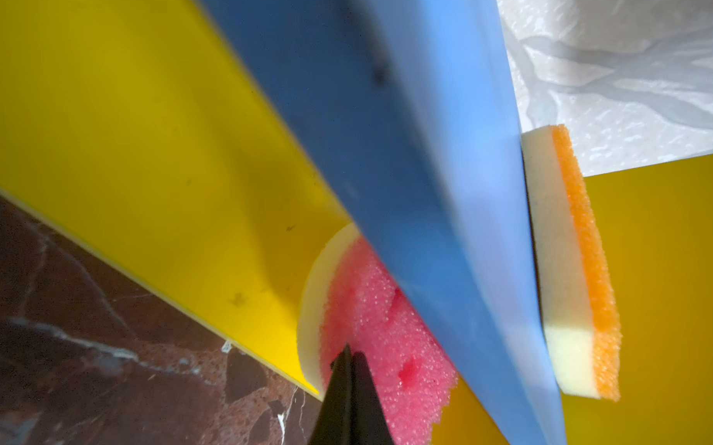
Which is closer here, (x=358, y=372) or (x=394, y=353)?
(x=358, y=372)

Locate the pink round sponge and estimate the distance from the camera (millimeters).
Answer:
(383, 329), 103 millimeters

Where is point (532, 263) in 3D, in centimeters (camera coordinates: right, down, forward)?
(7.2, 1.5, 10.8)

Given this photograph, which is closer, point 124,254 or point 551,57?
point 124,254

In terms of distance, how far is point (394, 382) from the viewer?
10.8cm

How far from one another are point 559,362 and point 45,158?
0.211 meters

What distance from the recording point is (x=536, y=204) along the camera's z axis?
125 mm

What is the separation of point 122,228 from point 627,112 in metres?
0.420

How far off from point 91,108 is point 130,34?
0.130 ft

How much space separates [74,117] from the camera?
9.9 cm

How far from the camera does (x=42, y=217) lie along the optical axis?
9.4 centimetres

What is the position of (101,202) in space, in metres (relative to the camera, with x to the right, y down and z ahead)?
(-0.103, -0.007, 0.103)

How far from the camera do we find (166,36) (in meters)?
0.128

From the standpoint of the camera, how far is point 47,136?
3.67 inches

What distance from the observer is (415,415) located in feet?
0.387

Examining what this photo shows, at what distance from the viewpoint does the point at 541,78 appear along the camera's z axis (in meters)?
0.271

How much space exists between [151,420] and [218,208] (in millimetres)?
95

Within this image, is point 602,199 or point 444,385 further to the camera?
point 602,199
